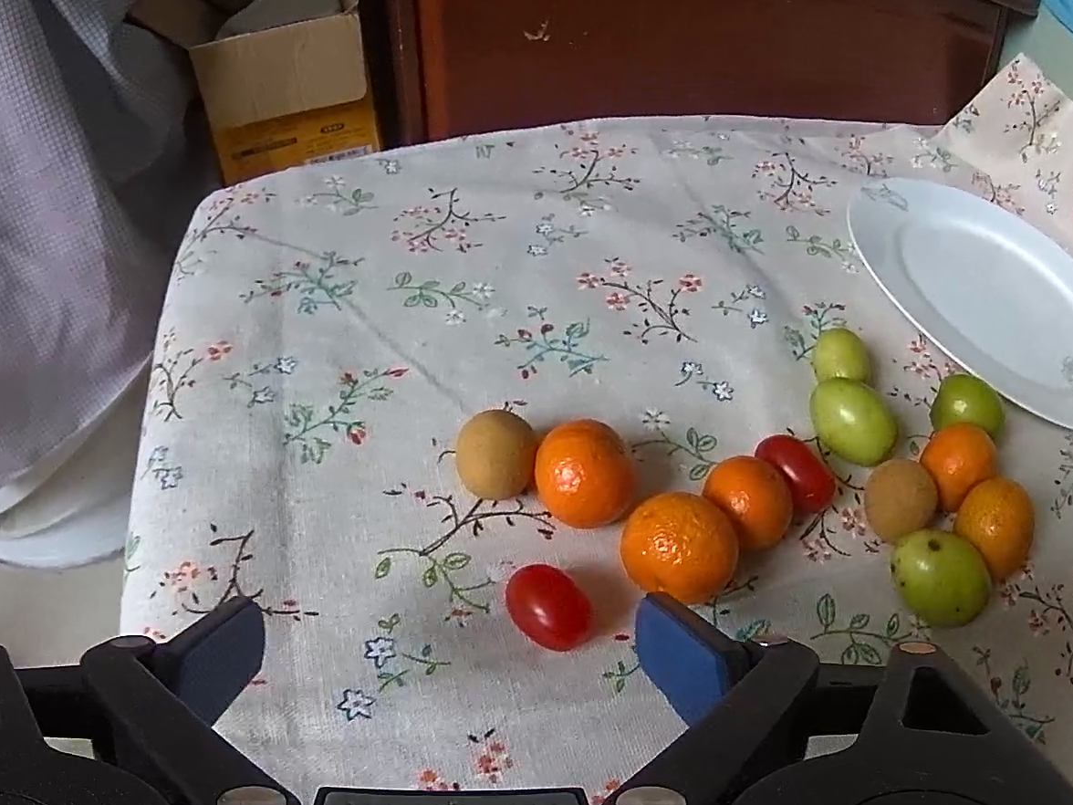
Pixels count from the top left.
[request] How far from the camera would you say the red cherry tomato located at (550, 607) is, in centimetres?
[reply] 17.5 centimetres
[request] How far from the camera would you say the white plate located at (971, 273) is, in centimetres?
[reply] 28.7 centimetres
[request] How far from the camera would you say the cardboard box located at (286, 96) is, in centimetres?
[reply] 44.2 centimetres
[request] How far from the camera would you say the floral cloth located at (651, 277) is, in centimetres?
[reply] 28.9 centimetres
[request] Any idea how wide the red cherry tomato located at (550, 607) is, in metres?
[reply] 0.026 metres
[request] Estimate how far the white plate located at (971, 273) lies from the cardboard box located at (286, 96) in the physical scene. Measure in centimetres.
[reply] 46.3 centimetres
